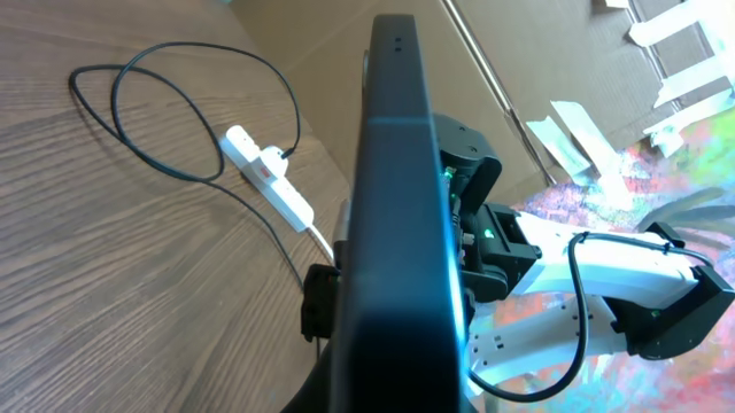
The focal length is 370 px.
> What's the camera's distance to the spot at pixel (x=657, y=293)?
Approximately 361 mm.
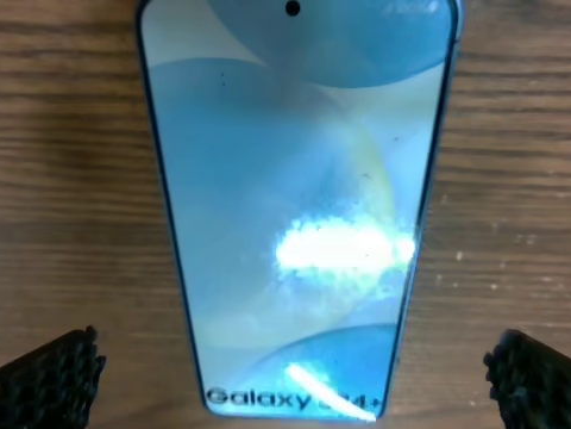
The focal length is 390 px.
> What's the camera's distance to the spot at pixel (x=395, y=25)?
Approximately 86 mm.
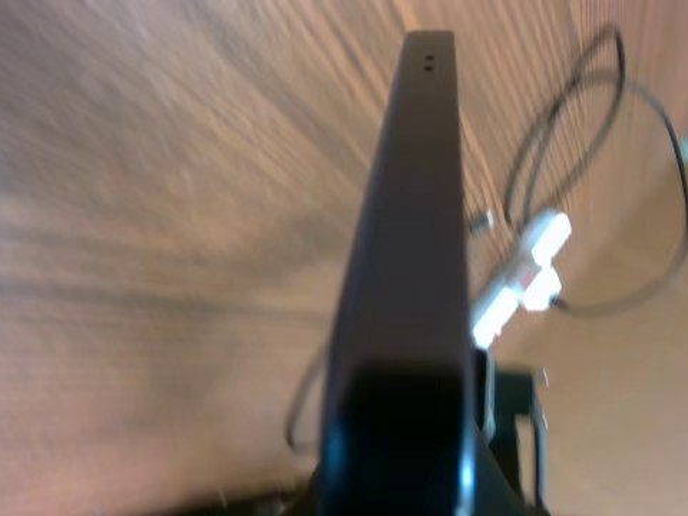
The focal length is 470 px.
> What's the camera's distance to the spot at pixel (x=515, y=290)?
Approximately 519 mm.
